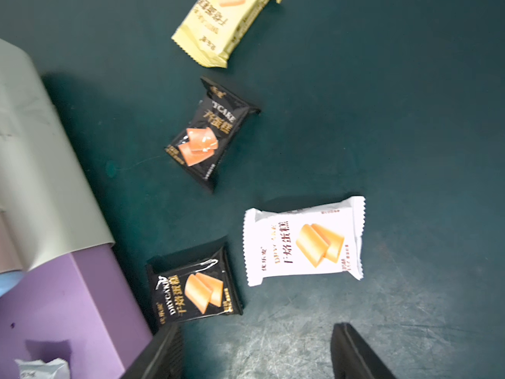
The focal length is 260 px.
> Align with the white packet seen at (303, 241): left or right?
That's right.
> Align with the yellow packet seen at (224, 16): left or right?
That's left.
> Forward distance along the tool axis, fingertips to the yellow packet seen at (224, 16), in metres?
Estimated 0.175 m.
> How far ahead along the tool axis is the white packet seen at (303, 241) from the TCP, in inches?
It's 3.8 in.
